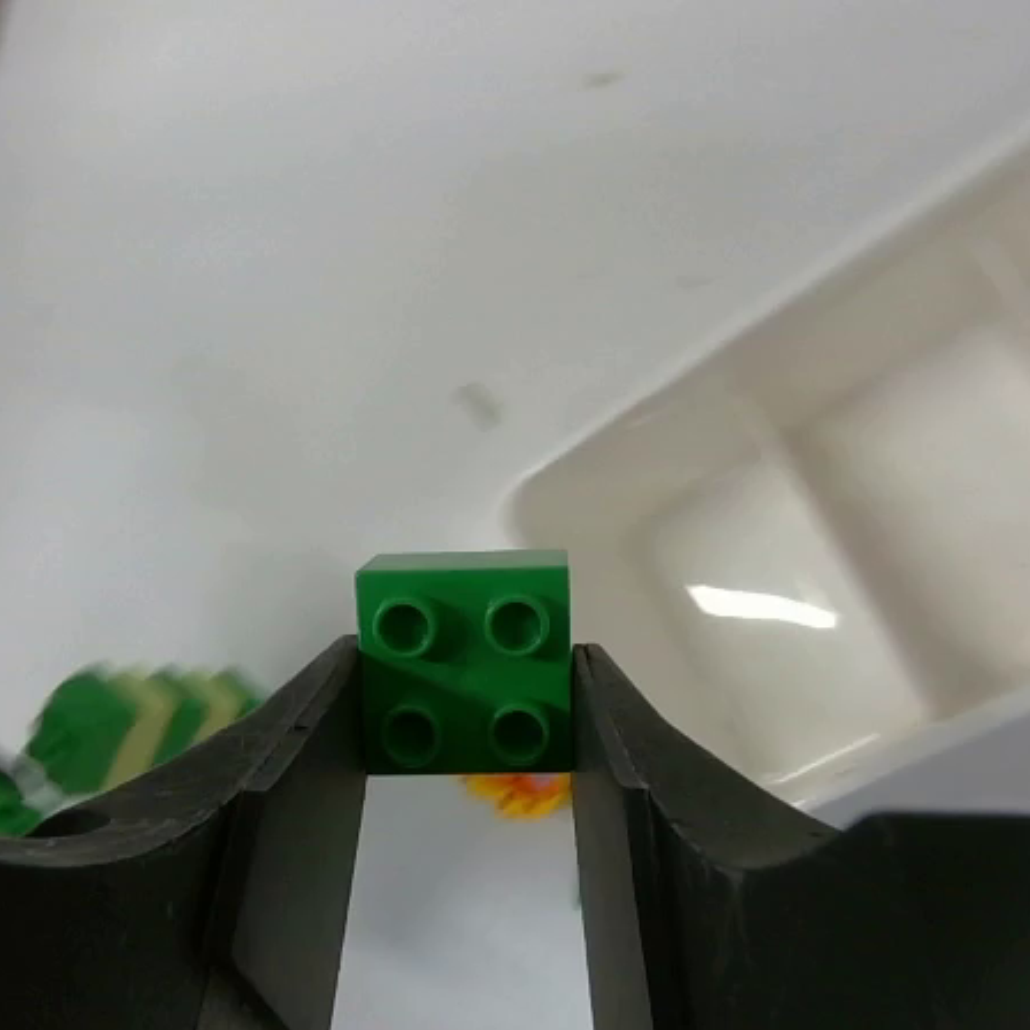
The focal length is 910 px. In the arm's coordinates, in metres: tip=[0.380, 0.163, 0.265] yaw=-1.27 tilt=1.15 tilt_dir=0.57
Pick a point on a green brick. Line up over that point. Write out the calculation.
Green brick: at (463, 631)
Where the gripper would land: (469, 661)
Error right in the image ≈ 0.010 m
Error up in the image ≈ 0.003 m
Image right, in the arm's axes = (cos(yaw), sin(yaw)) = (cos(-1.27), sin(-1.27)) = (0.296, -0.955)
Image up, in the arm's axes = (-sin(yaw), cos(yaw)) = (0.955, 0.296)
Move = error right * image right + error up * image up = 0.010 * (0.296, -0.955) + 0.003 * (0.955, 0.296) = (0.006, -0.009) m
New position = tip + move = (0.380, 0.163) + (0.006, -0.009) = (0.386, 0.154) m
Distance to move = sqrt(0.006^2 + (-0.009)^2) = 0.011 m
Lined up already (within 0.02 m)? 0.011 < 0.02, so yes
